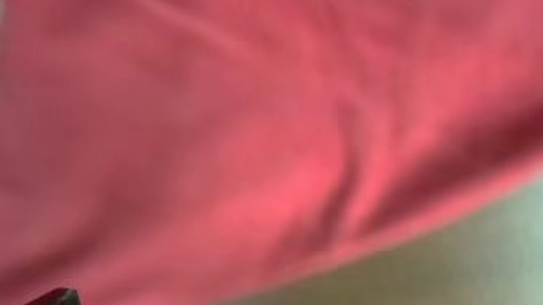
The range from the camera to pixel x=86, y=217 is 31 cm.
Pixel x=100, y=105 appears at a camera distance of 28 cm.
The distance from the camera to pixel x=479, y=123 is 26 cm.
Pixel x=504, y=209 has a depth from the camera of 28 cm.
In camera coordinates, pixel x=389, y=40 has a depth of 25 cm.
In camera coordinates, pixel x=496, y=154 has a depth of 26 cm.
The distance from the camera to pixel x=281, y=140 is 27 cm.
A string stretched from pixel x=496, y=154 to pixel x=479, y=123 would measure 2 cm.
